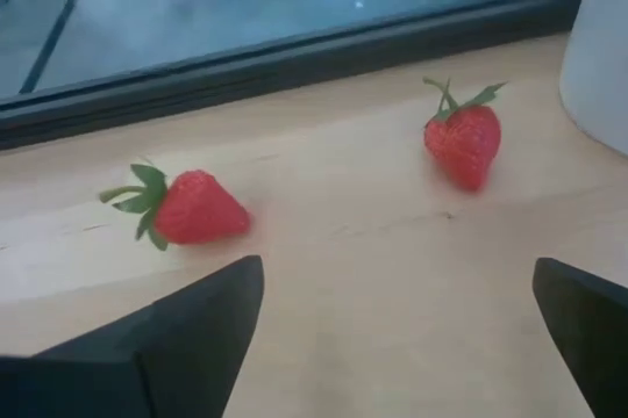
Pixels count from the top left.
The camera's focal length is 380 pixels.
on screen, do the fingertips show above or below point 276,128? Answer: below
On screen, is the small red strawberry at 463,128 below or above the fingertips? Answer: above
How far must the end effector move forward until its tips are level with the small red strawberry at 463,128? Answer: ~0.06 m
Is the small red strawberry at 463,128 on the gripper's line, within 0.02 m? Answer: no
